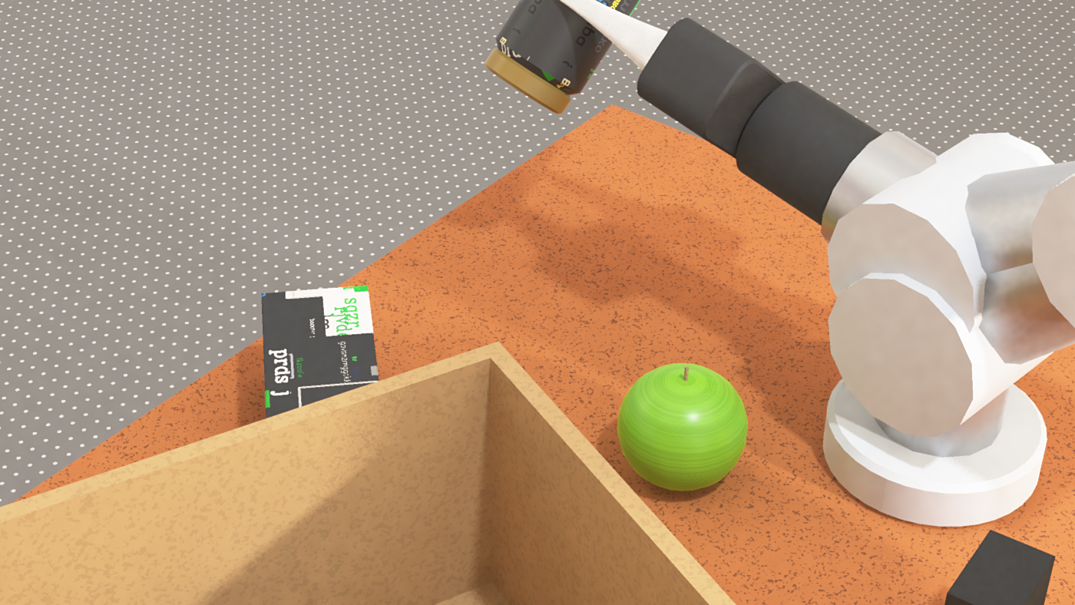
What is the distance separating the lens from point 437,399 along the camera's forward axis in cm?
98.6

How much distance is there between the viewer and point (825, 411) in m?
1.223

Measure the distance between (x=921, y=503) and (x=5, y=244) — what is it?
1.793 metres

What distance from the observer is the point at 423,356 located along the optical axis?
1.267 meters

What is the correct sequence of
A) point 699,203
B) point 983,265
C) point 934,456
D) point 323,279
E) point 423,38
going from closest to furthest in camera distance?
point 983,265 → point 934,456 → point 699,203 → point 323,279 → point 423,38

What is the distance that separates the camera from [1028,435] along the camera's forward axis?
3.776 ft

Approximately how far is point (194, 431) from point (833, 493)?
1.351 feet

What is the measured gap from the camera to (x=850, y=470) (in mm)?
1145

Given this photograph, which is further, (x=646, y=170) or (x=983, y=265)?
(x=646, y=170)

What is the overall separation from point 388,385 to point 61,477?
302 millimetres

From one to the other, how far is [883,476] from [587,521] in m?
0.262

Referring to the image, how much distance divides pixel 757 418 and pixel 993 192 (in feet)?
0.818

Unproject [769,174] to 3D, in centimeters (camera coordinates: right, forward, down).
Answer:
(14.4, 114.3, -7.9)

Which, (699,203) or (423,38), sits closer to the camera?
(699,203)

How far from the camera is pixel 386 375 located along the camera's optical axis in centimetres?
125.1

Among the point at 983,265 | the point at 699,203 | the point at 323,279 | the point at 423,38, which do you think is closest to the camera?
the point at 983,265

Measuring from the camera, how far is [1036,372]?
125.9 centimetres

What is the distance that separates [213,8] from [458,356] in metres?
2.327

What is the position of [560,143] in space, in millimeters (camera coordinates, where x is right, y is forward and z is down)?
(19, 1497, -129)

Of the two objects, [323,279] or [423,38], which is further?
[423,38]

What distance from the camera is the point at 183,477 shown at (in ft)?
3.037

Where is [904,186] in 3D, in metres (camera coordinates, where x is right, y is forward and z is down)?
(0.213, 1.075, -0.067)

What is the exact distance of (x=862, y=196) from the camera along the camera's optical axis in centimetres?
109.7
